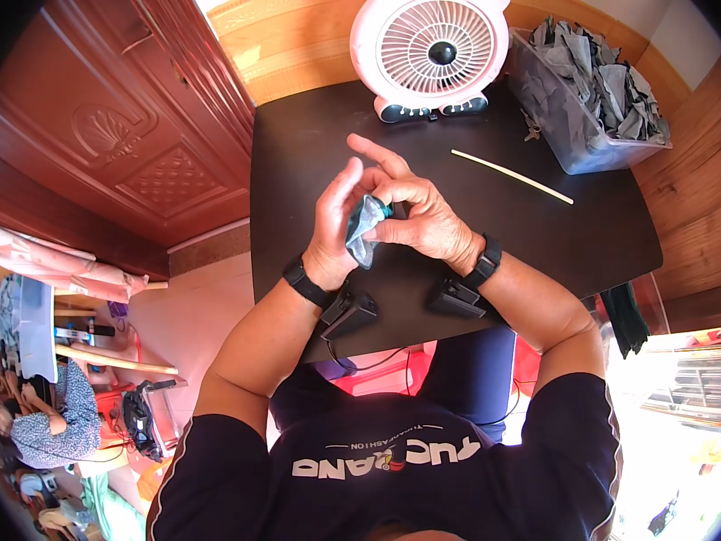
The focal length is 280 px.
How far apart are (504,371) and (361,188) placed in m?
0.344

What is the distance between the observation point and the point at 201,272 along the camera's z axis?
1.217m

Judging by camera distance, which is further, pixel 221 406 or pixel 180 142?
pixel 180 142

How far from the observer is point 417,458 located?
205 mm

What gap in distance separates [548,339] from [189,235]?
4.855 ft

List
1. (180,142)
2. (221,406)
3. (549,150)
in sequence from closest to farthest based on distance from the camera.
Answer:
(221,406), (549,150), (180,142)

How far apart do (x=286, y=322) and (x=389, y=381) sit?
0.660m

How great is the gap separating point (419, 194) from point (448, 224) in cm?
4.1

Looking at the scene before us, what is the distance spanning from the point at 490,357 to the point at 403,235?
0.814 feet

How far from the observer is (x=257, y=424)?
25.5cm

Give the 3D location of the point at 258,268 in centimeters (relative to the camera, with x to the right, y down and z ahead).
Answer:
(-15.0, -0.3, 38.7)

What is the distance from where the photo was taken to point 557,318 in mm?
259

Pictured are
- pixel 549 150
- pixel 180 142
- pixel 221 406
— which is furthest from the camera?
pixel 180 142

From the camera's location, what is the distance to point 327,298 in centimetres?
30.4

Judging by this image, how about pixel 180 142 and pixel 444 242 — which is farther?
pixel 180 142

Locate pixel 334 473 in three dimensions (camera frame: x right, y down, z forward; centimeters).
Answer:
(-2.3, 17.8, 19.5)

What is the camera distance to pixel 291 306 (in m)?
0.290

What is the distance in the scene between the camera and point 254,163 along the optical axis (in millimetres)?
427

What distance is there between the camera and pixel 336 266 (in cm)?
29.2

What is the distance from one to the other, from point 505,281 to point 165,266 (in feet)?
5.139

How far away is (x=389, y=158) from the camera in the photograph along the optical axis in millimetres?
270

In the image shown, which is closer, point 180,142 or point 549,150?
point 549,150

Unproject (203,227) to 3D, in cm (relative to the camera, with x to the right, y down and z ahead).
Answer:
(-77.9, -21.4, 120.2)
